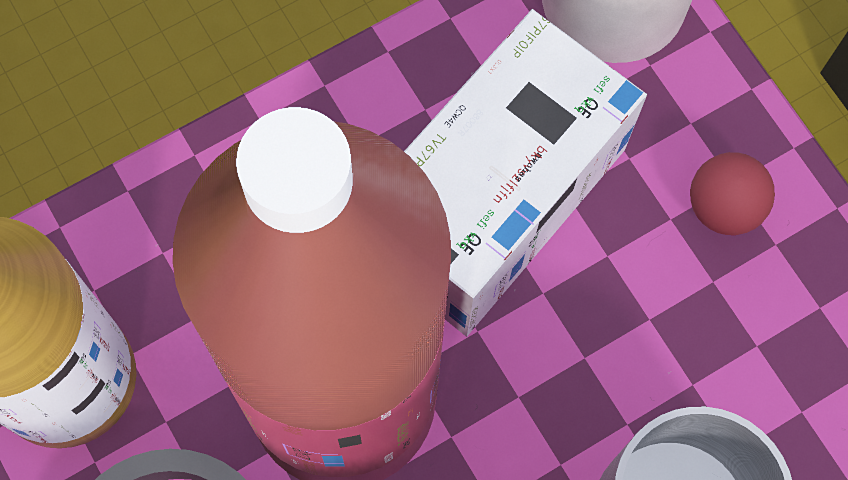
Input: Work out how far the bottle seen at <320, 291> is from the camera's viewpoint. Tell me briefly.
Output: Around 408 mm.
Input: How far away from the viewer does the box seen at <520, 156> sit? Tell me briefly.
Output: Roughly 633 mm.
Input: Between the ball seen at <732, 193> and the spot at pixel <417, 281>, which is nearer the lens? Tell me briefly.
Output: The spot at pixel <417, 281>, by the look of it.
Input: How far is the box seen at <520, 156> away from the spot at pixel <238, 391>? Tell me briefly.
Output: About 195 mm, straight-line.
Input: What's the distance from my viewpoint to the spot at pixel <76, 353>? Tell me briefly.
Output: Somewhere near 564 mm.
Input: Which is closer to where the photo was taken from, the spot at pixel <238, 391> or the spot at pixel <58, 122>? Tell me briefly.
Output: the spot at pixel <238, 391>
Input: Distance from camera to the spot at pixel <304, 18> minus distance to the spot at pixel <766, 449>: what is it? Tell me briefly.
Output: Depth difference is 857 mm.
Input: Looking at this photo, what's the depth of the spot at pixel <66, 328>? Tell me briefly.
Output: Its depth is about 541 mm.
